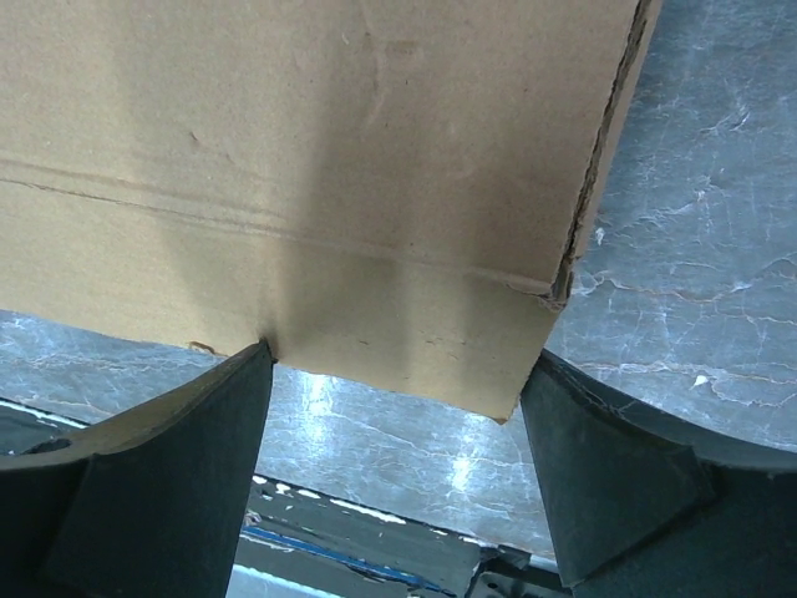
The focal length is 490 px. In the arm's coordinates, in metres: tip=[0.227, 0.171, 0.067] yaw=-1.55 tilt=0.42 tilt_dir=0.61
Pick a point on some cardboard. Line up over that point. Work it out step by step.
Cardboard: at (358, 183)
Spot straight below the gripper: (392, 355)
Gap right in the image ≈ -0.005 m
Gap up in the image ≈ 0.057 m
Image right, in the arm's axes = (cos(yaw), sin(yaw)) = (cos(-1.55), sin(-1.55)) = (0.021, -1.000)
Image up, in the arm's axes = (-sin(yaw), cos(yaw)) = (1.000, 0.021)
Move = gap right × image right + gap up × image up = -0.005 × (0.021, -1.000) + 0.057 × (1.000, 0.021) = (0.057, 0.006) m
New position = tip + move = (0.227, 0.171) + (0.057, 0.006) = (0.284, 0.177) m
Distance to move = √(0.057² + 0.006²) = 0.057 m
Lined up before moving (within 0.02 m)? 0.057 ≥ 0.02, so no
